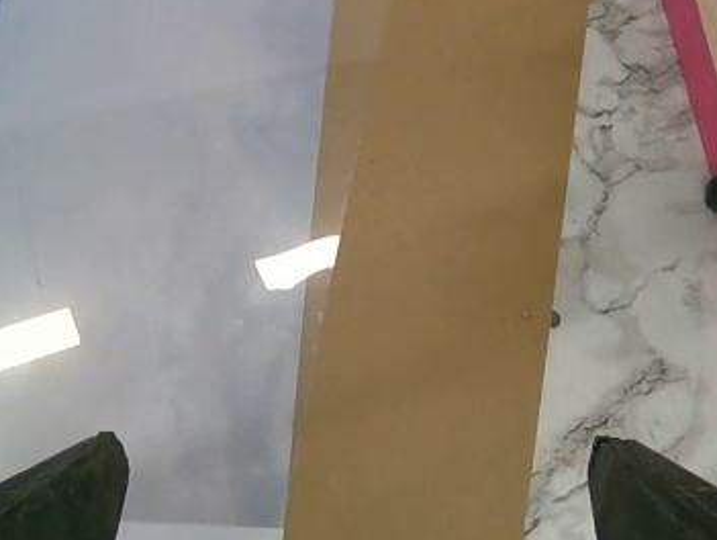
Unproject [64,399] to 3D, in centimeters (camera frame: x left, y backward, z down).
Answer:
(10.1, -27.5, 4.5)

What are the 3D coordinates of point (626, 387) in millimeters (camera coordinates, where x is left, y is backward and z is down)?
(-122, -355, 53)

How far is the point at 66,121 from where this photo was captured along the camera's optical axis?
0.957ft

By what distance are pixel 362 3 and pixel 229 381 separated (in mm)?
163

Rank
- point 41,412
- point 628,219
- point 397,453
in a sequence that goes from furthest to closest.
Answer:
point 628,219
point 397,453
point 41,412

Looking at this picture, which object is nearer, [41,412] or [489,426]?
[41,412]

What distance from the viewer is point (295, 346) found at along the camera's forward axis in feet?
0.998

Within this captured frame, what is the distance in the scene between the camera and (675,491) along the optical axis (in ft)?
0.351

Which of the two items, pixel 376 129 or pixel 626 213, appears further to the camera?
pixel 626 213

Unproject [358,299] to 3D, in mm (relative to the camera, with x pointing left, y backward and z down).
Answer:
(0, -316, 12)

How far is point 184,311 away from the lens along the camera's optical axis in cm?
29.3

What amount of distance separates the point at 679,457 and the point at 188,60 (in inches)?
10.73

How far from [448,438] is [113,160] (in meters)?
0.165

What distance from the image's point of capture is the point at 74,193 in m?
0.288

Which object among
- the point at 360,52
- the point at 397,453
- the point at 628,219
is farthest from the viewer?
the point at 628,219

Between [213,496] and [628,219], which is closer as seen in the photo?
[213,496]

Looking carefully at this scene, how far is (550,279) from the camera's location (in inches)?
13.65

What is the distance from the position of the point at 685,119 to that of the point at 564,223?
3.57 inches

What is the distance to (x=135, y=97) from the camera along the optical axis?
0.301 meters

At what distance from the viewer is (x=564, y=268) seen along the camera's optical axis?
35.4cm

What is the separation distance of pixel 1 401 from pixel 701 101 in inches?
13.11

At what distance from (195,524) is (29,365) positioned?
3.12 inches

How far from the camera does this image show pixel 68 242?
0.934 feet
